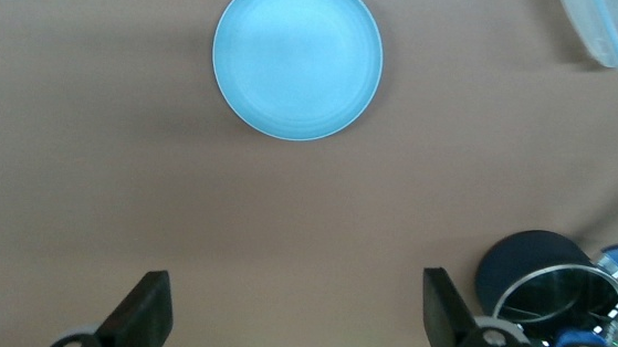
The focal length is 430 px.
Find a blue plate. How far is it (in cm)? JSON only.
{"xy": [298, 55], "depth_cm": 52.3}
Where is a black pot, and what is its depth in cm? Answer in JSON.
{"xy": [549, 289], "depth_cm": 55.2}
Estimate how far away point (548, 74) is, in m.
0.53
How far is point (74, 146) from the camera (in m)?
0.56
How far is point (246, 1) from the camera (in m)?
0.51
